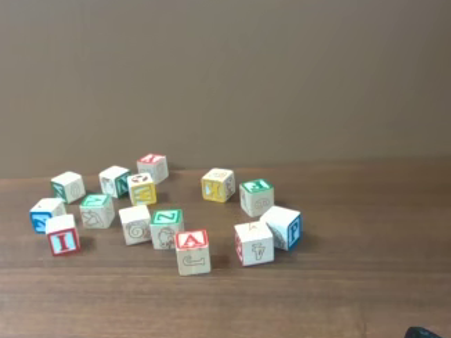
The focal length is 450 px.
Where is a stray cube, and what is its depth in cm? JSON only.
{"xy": [136, 214], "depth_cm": 48.0}
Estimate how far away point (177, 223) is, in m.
0.456
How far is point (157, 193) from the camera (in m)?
0.585
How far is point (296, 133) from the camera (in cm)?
60.3
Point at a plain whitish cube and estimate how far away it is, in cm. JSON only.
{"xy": [252, 233], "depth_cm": 41.9}
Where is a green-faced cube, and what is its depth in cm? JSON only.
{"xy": [256, 190], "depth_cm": 49.7}
